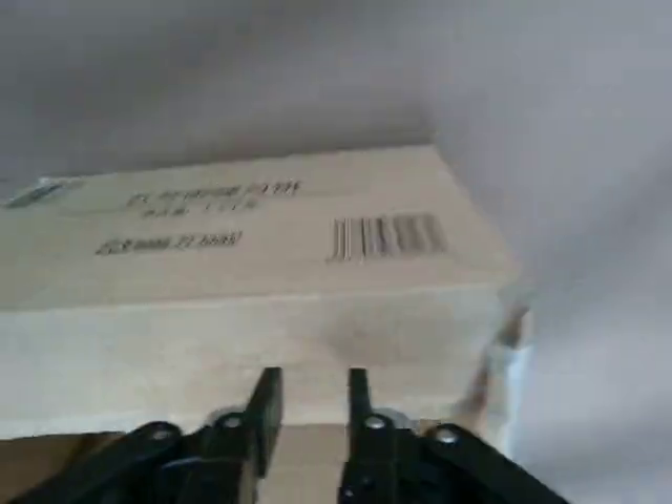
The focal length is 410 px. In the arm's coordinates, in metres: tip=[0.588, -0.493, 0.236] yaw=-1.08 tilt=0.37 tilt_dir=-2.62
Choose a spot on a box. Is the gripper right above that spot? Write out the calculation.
Box: at (162, 284)
Going straight down, the gripper lands at: (317, 374)
Gap right in the picture ≈ -0.061 m
Gap up in the picture ≈ 0.035 m
Picture right, in the arm's axes = (cos(yaw), sin(yaw)) = (cos(-1.08), sin(-1.08)) = (0.471, -0.882)
Picture up, in the arm's axes = (-sin(yaw), cos(yaw)) = (0.882, 0.471)
Move = gap right * picture right + gap up * picture up = -0.061 * (0.471, -0.882) + 0.035 * (0.882, 0.471) = (0.002, 0.070) m
Target = tip + move = (0.588, -0.493) + (0.002, 0.070) = (0.590, -0.423) m
Distance to move = sqrt(0.002^2 + 0.070^2) = 0.070 m
Lined up (within 0.02 m)? 0.070 >= 0.02, so no
